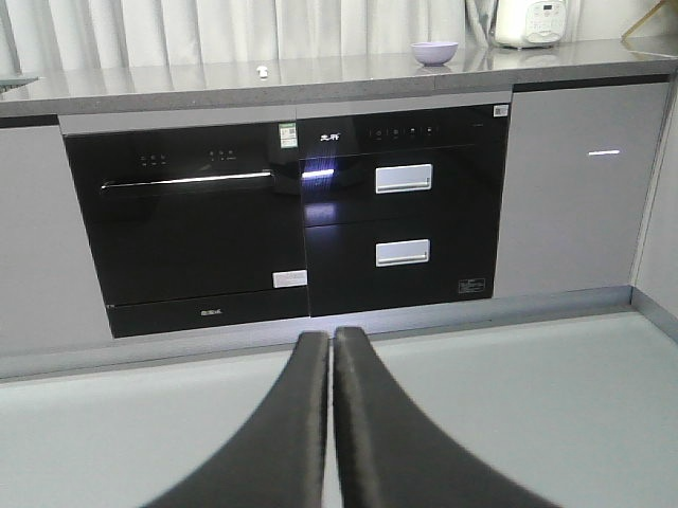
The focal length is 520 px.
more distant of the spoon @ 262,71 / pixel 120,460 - the spoon @ 262,71
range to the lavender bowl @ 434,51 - 4.8 ft
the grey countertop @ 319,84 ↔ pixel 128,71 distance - 2.4 ft
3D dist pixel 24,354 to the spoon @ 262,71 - 3.6 ft
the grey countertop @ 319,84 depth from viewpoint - 4.4 ft
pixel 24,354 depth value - 5.1 ft
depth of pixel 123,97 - 4.3 ft
